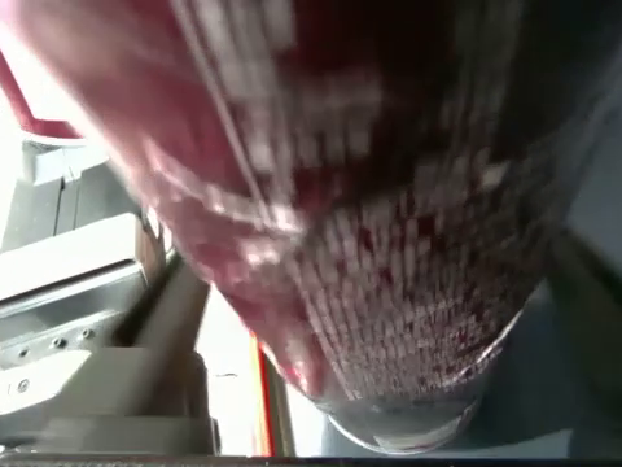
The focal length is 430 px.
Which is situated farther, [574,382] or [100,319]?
[100,319]

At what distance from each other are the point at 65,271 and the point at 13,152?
196 mm

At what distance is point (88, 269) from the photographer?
1.245ft

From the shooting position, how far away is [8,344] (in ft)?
1.27

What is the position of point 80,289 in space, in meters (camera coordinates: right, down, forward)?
(-0.197, 0.048, 0.383)

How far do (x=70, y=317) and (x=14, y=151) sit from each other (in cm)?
22.2

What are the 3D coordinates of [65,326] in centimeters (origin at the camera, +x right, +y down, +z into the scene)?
(-21.2, 8.0, 38.8)

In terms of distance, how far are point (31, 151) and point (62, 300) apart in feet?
0.61

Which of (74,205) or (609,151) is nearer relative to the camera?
(609,151)

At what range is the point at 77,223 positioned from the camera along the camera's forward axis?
0.41m

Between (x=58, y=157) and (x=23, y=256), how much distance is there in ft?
0.37

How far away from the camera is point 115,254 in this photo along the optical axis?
0.38 meters

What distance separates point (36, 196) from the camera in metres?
0.45

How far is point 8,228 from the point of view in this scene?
0.43 m

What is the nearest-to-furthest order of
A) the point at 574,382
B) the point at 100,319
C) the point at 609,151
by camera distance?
the point at 574,382 < the point at 609,151 < the point at 100,319

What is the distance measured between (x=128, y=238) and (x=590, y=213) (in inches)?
13.83

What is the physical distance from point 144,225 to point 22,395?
0.16 meters

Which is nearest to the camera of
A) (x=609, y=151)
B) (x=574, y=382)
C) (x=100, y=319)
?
(x=574, y=382)

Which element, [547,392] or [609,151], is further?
[609,151]

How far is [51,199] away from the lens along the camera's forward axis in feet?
1.44

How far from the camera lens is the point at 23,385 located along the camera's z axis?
1.135ft

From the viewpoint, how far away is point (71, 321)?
391 mm

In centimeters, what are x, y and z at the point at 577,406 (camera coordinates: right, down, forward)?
(10.2, 6.6, 15.3)
